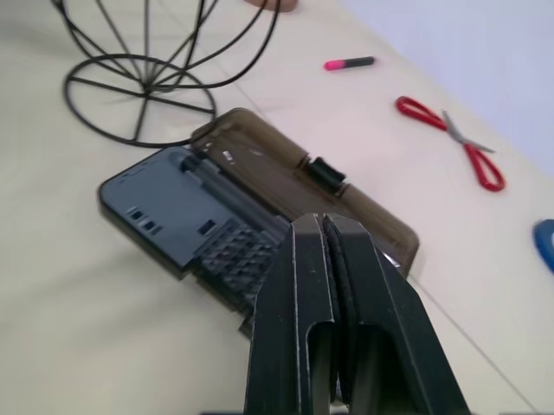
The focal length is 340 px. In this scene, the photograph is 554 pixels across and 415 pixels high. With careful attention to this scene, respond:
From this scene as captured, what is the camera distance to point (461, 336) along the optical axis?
0.859 ft

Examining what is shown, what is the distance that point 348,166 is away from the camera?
0.347m

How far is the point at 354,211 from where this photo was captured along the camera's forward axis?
0.994ft

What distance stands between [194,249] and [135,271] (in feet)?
0.122

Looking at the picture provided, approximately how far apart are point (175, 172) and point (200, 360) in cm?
12.6

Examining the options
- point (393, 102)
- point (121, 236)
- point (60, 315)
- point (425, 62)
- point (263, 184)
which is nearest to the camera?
point (60, 315)

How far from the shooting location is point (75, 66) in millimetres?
300

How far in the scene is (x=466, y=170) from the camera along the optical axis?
1.425ft

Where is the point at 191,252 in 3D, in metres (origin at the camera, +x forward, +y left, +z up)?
(0.208, 0.050, -0.027)

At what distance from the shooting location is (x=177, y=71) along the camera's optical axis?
13.63 inches

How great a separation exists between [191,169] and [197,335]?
11.3 cm

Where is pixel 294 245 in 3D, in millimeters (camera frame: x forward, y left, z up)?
(74, -4, -8)

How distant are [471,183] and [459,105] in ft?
0.701

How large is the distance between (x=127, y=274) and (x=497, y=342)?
282 mm

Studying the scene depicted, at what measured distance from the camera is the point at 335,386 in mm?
64

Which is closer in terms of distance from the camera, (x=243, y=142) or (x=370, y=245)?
(x=370, y=245)

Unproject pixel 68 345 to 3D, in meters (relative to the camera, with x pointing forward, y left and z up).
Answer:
(0.169, 0.103, -0.069)

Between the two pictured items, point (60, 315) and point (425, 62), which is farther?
point (425, 62)

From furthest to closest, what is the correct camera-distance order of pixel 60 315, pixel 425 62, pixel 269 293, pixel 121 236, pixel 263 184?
pixel 425 62, pixel 263 184, pixel 121 236, pixel 60 315, pixel 269 293

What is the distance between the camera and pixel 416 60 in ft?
1.978

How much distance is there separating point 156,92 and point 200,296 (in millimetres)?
206

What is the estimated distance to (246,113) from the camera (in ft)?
1.055
